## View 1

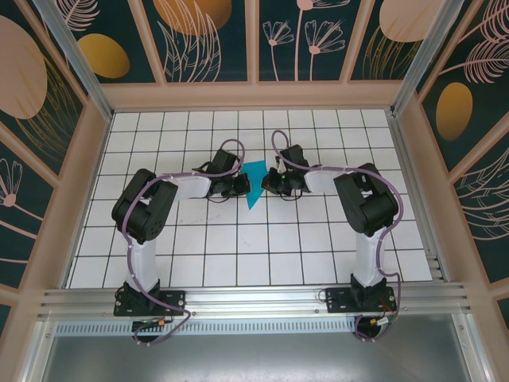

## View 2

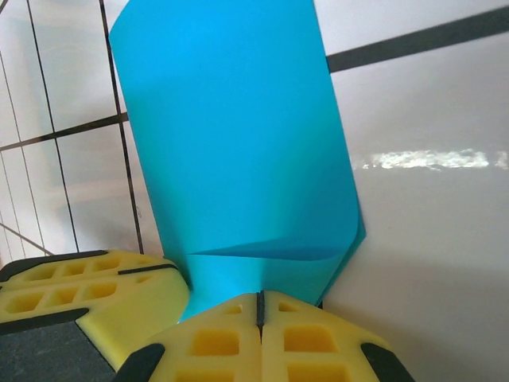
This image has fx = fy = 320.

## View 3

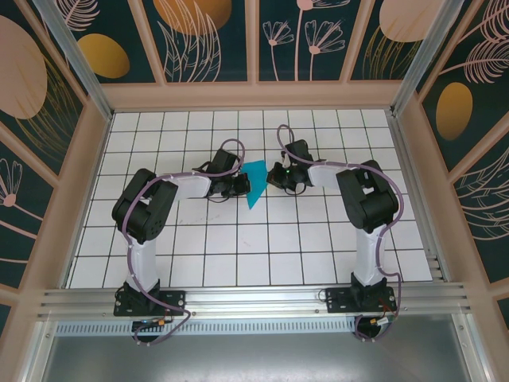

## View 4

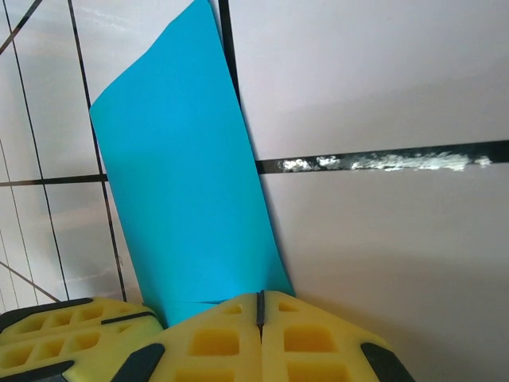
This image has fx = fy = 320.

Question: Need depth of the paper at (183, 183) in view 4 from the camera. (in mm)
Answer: 117 millimeters.

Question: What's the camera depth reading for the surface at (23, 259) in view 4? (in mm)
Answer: 314 millimeters.

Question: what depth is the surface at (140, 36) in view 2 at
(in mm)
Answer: 120 millimeters.

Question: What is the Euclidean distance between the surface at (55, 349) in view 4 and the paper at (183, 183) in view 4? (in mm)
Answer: 86 millimeters.

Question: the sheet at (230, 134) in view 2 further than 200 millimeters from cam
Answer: No.

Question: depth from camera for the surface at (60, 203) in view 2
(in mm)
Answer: 232 millimeters.

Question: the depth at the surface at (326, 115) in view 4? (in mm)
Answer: 75 millimeters.

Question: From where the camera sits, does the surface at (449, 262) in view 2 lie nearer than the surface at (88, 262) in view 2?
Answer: Yes.

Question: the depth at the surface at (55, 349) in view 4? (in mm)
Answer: 125 millimeters.

